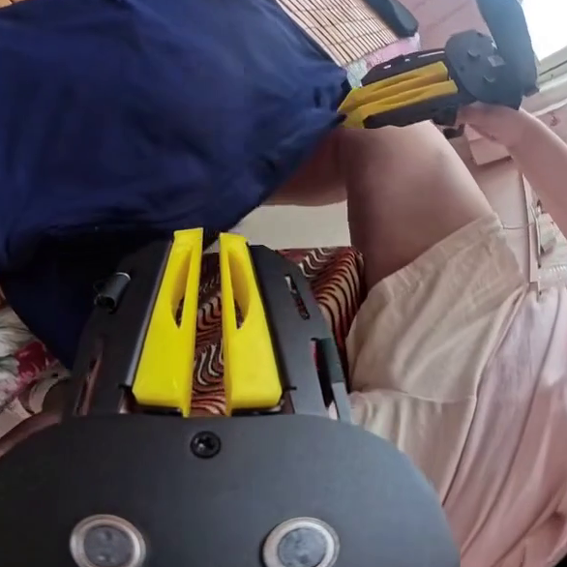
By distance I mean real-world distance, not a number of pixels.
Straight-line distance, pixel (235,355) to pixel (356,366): 21.2 cm.
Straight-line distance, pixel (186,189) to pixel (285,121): 14.1 cm.
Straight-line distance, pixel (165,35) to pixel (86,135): 14.0 cm.
